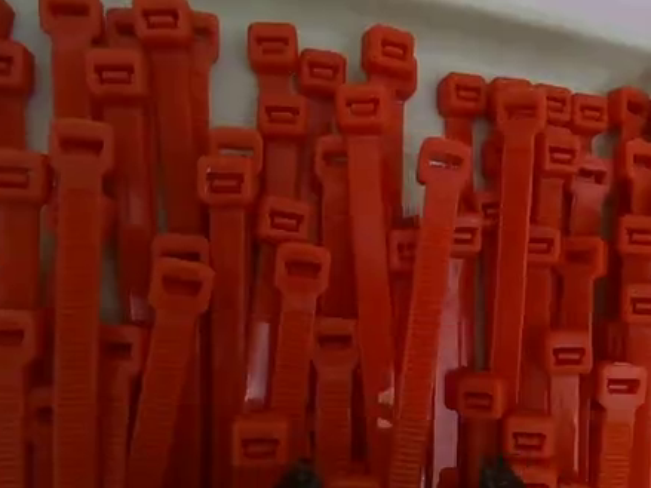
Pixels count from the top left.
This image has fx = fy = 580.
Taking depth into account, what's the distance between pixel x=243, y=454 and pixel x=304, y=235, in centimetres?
about 3.8 centimetres
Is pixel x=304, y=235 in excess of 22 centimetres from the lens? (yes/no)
no
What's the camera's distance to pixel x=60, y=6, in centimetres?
about 10.6 centimetres
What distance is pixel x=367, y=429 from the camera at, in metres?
about 0.099 metres
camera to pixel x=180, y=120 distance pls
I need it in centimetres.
about 10.6 centimetres
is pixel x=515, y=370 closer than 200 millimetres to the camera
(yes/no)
yes
